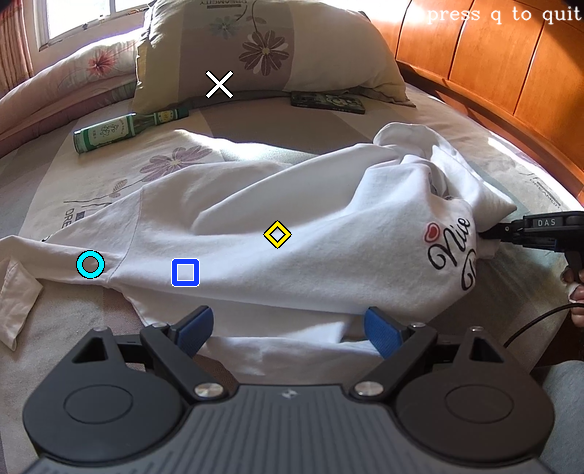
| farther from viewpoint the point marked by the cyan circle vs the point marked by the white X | the point marked by the white X |
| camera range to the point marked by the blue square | 196 mm |
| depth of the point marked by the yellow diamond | 250 mm |
